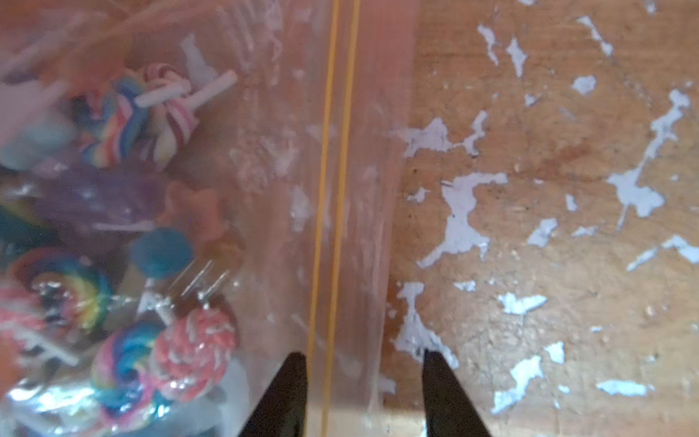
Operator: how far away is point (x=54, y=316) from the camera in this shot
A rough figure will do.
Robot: 10 centimeters
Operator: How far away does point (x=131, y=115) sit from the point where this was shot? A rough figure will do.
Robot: 10 centimeters
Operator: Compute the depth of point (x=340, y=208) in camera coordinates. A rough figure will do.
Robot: 11 centimeters
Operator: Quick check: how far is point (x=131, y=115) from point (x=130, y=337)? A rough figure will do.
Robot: 6 centimeters
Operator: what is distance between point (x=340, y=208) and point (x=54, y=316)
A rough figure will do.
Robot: 8 centimeters
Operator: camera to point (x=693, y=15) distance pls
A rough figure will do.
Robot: 9 centimeters
